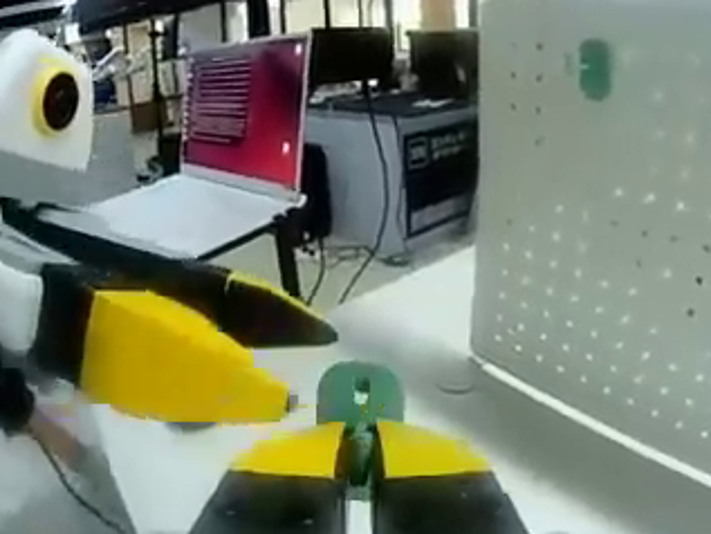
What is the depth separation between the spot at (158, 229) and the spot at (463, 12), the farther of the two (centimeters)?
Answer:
300.2
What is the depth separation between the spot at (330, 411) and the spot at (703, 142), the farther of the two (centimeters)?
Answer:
11.6
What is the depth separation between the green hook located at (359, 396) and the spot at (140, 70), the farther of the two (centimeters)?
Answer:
369.0
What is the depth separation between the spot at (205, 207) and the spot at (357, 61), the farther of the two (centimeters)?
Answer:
208.7
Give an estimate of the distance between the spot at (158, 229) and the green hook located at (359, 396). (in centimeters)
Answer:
57.9
